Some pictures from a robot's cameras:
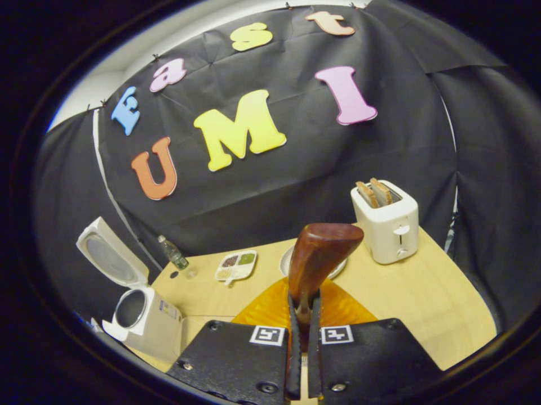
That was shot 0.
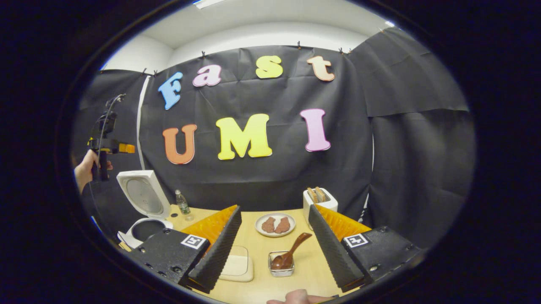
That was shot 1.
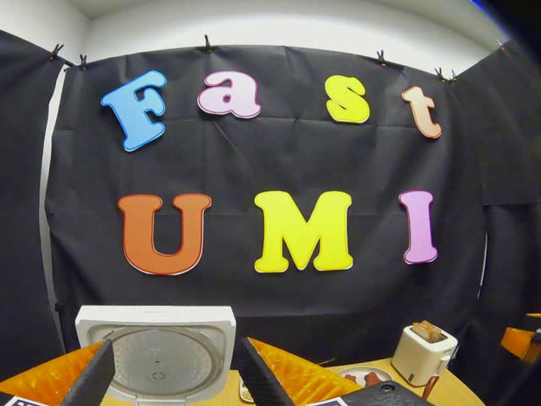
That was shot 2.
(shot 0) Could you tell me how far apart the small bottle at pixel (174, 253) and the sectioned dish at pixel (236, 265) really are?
~10.1 inches
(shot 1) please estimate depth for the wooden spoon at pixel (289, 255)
Maybe 11.3 inches.
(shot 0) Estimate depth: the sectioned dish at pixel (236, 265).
Somewhere near 24.2 inches.
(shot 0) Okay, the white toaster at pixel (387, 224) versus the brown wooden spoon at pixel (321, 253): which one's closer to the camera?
I'd say the brown wooden spoon.
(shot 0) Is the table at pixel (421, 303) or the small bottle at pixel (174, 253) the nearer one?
The table is closer to the camera.
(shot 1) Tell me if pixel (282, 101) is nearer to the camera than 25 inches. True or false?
False.
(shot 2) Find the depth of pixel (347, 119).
I'd estimate 36.9 inches.
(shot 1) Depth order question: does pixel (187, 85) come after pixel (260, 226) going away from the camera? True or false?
True.
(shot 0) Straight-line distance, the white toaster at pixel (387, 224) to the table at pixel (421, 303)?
Approximately 8.5 inches.
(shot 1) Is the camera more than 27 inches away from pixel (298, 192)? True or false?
True.
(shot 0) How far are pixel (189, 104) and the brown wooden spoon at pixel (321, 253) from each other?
The distance is about 37.0 inches.
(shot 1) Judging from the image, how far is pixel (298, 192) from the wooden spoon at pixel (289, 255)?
Just about 23.6 inches.
